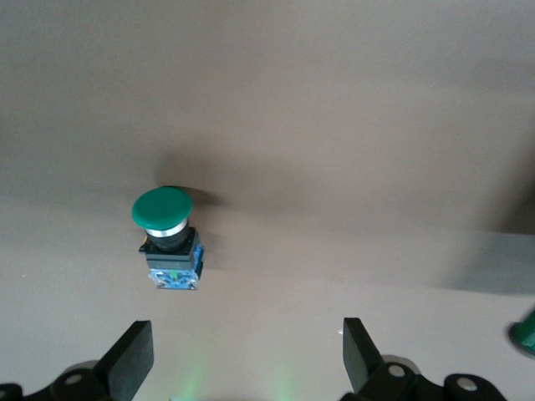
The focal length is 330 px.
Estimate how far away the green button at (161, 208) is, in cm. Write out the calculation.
Real size ≈ 3.8 cm
Edge pixels: (132, 208), (191, 208)
Size in pixels = 191 − 132 = 59 px
Distance from the camera = focal length × real size / size in pixels = 330 × 3.8 / 59 = 21.3 cm
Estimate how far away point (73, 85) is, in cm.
18.4
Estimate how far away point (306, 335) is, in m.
0.341
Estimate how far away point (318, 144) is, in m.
0.203
